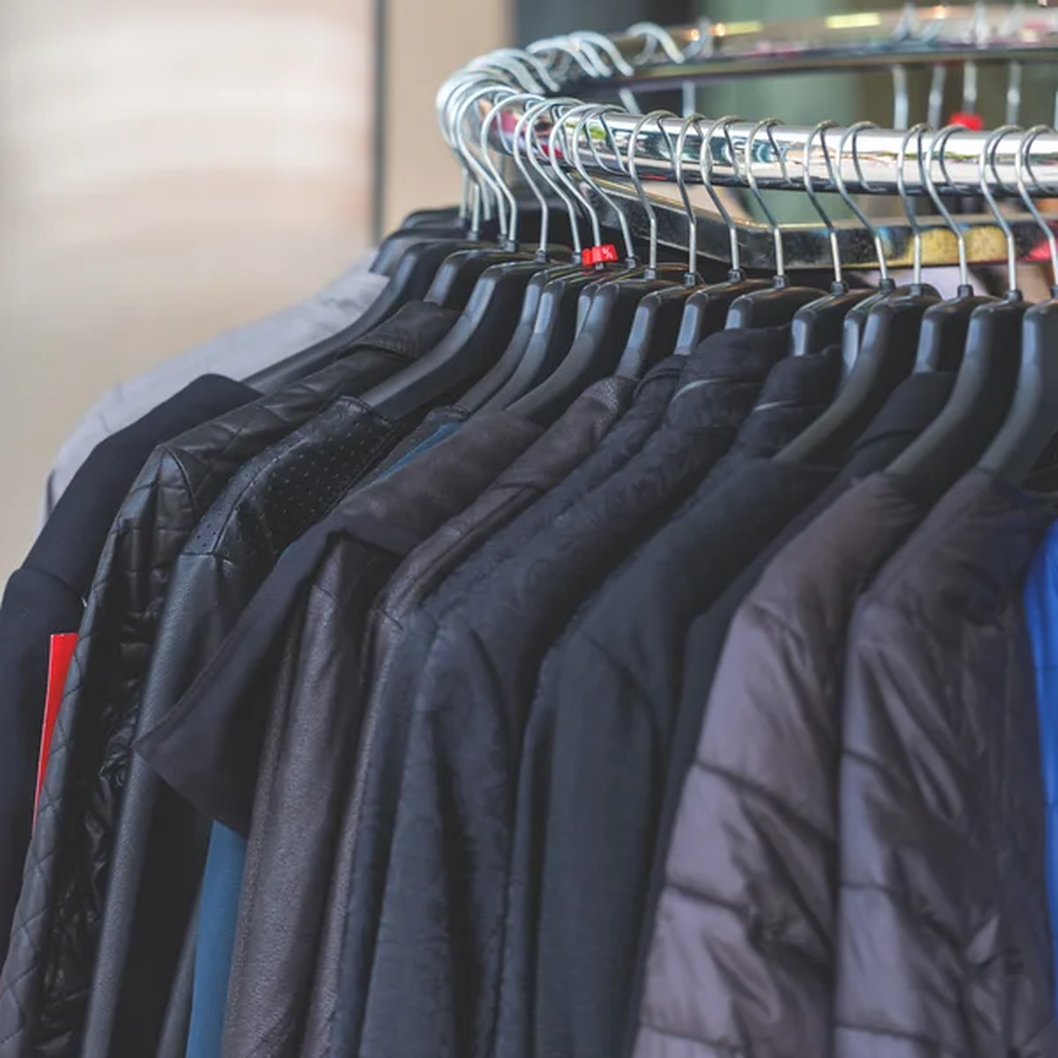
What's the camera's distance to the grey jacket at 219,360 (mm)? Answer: I'd say 1759 mm.
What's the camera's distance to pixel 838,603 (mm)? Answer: I'd say 1200 mm.
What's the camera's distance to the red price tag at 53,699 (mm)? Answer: I'd say 1483 mm.
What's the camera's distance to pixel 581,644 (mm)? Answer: I'd say 1213 mm.
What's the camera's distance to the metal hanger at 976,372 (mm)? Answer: I'd say 1371 mm.
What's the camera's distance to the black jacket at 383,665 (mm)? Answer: I'd say 1330 mm.
